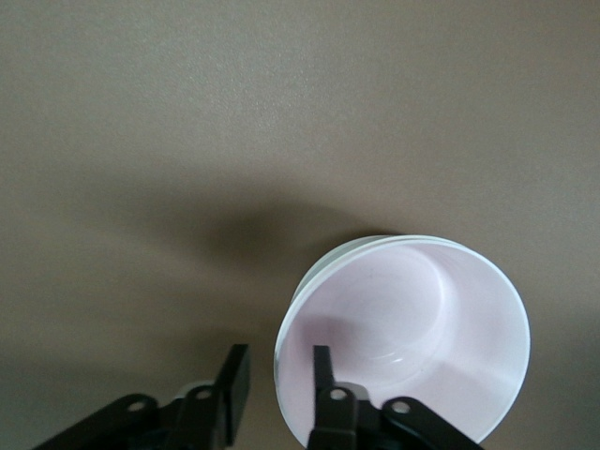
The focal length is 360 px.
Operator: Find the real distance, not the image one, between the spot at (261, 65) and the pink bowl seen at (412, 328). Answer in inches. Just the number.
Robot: 6.1
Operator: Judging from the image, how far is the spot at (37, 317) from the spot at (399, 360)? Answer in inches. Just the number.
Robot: 7.6
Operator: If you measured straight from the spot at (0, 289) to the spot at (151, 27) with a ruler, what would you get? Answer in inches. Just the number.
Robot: 5.8
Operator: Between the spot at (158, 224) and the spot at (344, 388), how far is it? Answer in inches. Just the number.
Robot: 4.7
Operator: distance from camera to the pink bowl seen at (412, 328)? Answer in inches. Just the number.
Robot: 7.8
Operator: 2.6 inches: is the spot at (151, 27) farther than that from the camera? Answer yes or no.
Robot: yes
